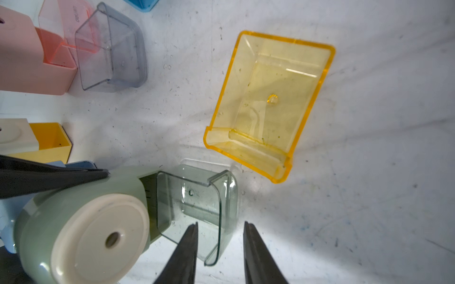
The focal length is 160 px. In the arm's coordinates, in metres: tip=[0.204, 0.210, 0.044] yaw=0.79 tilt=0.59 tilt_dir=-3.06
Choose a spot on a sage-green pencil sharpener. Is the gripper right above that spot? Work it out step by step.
Sage-green pencil sharpener: pixel (81, 186)
Going straight down, the gripper lands at: (240, 208)
Error right in the picture ≈ -0.088 m
Error up in the picture ≈ 0.021 m
Picture right, in the arm's axes = (cos(yaw), sin(yaw)) = (cos(0.79), sin(0.79)) = (0.704, 0.710)
Picture up, in the arm's axes = (-sin(yaw), cos(yaw)) = (-0.710, 0.704)
Move = error right × picture right + error up × picture up = -0.088 × (0.704, 0.710) + 0.021 × (-0.710, 0.704) = (-0.077, -0.048) m
New position = tip + move = (0.204, 0.210) + (-0.077, -0.048) = (0.127, 0.162) m
Length of the move = √((-0.077)² + (-0.048)²) = 0.091 m
Lined up (within 0.02 m)? 0.091 ≥ 0.02, so no
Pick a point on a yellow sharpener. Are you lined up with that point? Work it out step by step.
Yellow sharpener: pixel (50, 143)
Going straight down, the gripper lands at: (240, 208)
Error right in the picture ≈ -0.259 m
Error up in the picture ≈ 0.035 m
Picture right, in the arm's axes = (cos(yaw), sin(yaw)) = (cos(0.79), sin(0.79)) = (0.704, 0.710)
Picture up, in the arm's axes = (-sin(yaw), cos(yaw)) = (-0.710, 0.704)
Move = error right × picture right + error up × picture up = -0.259 × (0.704, 0.710) + 0.035 × (-0.710, 0.704) = (-0.207, -0.159) m
New position = tip + move = (0.204, 0.210) + (-0.207, -0.159) = (-0.003, 0.051) m
Length of the move = √((-0.207)² + (-0.159)²) = 0.261 m
Lined up (within 0.02 m)? 0.261 ≥ 0.02, so no
